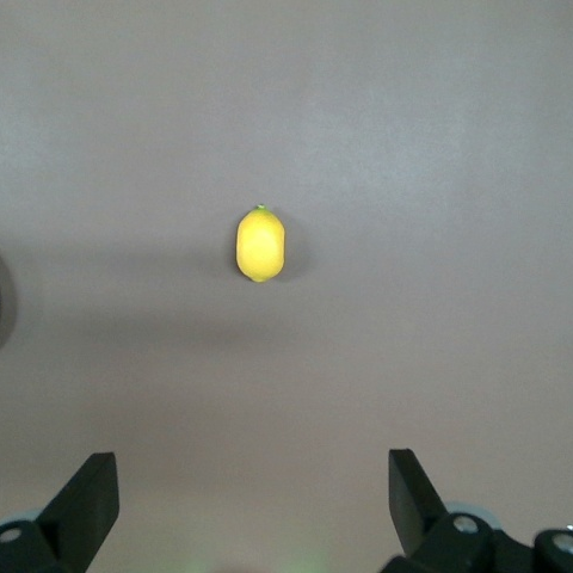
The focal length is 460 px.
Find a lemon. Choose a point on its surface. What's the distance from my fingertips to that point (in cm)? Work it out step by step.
Where the fingertips would meet: pixel (254, 456), depth ≈ 16.4 cm
Lemon: pixel (262, 229), depth ≈ 52.9 cm
Ahead = object depth − fingertip depth = 52.9 − 16.4 = 36.5 cm
Right of the fingertips ≈ -1.5 cm
Down from the fingertips ≈ -12.7 cm
Total distance = √(ahead² + right² + down²) = √(36.5² + (-1.5)² + (-12.7)²) = 38.7 cm
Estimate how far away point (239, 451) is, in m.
0.651
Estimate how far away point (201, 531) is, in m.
0.679
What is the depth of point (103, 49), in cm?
55.1
